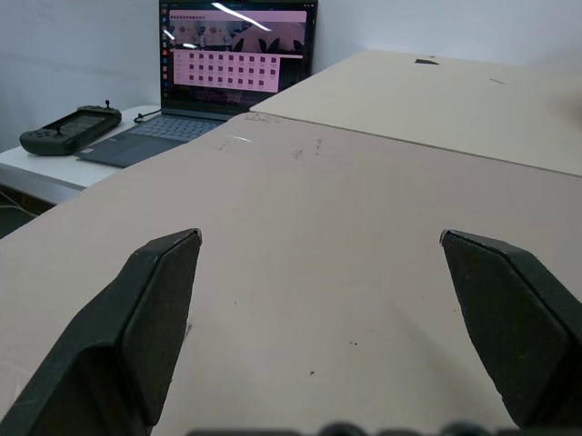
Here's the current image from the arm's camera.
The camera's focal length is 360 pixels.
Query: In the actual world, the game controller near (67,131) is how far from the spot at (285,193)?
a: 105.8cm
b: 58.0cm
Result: b
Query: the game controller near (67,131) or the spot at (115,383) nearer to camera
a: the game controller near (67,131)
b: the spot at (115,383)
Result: b
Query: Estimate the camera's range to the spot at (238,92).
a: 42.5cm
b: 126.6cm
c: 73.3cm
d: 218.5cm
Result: c
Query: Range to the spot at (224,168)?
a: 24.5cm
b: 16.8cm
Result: a
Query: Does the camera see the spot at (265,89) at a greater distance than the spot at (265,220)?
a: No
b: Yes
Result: b
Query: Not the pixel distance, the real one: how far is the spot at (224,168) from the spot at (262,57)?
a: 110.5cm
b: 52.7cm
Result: b
